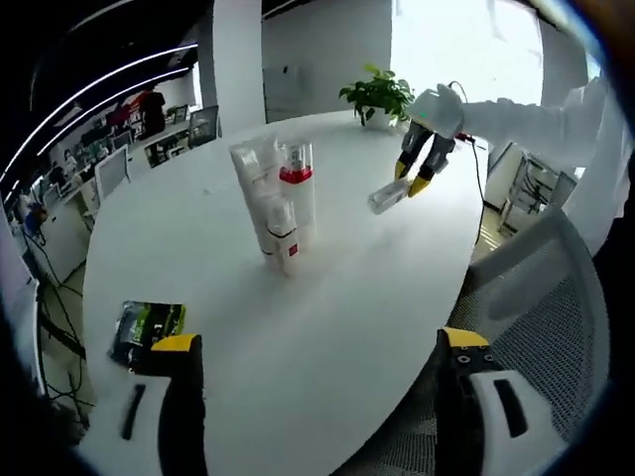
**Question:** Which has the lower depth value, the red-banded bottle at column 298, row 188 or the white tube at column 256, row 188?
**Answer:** The white tube

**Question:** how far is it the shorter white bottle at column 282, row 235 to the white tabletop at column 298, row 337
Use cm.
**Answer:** Around 12.2 centimeters

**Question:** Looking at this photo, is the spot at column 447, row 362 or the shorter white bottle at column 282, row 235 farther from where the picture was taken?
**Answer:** The shorter white bottle at column 282, row 235

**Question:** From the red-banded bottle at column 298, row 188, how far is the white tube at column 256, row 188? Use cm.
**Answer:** Around 6.1 centimeters

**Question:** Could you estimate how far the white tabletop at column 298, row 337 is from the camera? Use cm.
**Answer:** Around 22.7 centimeters

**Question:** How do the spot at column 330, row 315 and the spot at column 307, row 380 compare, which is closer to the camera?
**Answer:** The spot at column 307, row 380

